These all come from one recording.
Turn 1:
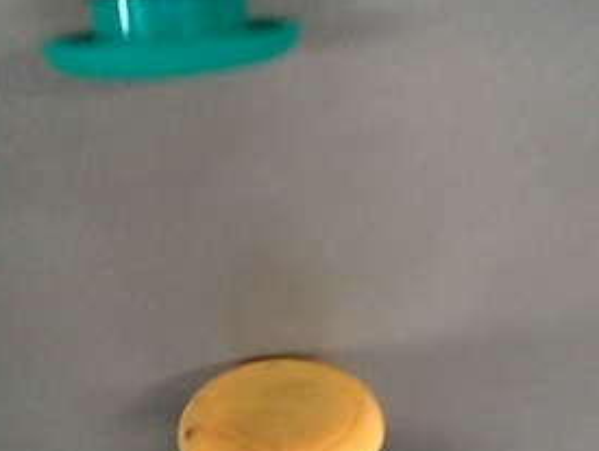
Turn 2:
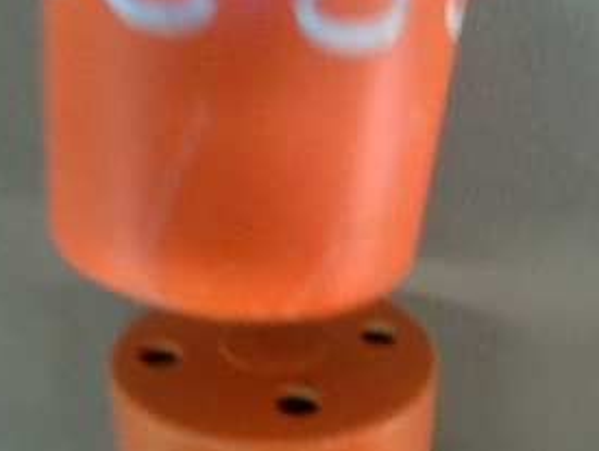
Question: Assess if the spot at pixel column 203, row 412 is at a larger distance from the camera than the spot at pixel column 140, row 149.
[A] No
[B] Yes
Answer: [B] Yes

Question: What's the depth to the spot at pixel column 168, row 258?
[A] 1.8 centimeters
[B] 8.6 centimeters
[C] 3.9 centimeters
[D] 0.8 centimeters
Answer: [B] 8.6 centimeters

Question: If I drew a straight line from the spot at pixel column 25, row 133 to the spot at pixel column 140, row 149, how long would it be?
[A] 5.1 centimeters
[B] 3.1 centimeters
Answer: [A] 5.1 centimeters

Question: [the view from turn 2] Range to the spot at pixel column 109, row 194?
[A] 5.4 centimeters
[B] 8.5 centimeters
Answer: [B] 8.5 centimeters

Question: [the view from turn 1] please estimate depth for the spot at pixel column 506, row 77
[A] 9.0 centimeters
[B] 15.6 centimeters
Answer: [B] 15.6 centimeters

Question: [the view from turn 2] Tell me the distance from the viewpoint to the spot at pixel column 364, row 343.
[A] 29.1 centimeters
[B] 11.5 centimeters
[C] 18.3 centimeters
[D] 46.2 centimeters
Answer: [B] 11.5 centimeters

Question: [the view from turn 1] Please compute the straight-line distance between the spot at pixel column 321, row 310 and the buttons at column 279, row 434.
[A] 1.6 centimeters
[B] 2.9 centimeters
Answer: [B] 2.9 centimeters

